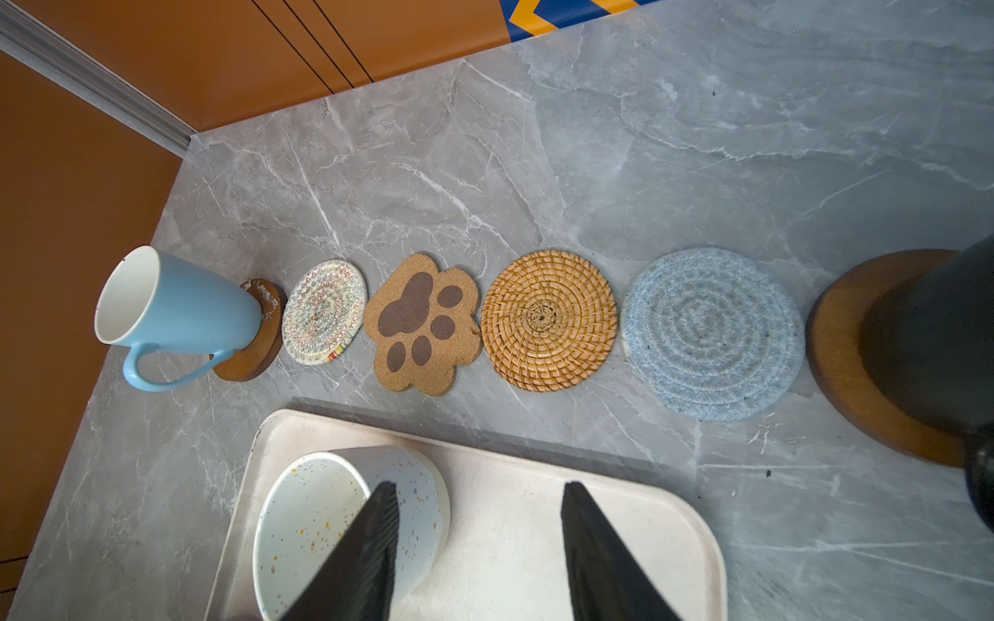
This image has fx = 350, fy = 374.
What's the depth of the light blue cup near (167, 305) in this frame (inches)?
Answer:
11.6 in
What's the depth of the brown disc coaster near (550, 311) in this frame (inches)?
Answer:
10.7 in
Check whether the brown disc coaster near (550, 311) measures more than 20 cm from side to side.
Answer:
no
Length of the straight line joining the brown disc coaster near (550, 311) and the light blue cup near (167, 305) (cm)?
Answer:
32.0 cm
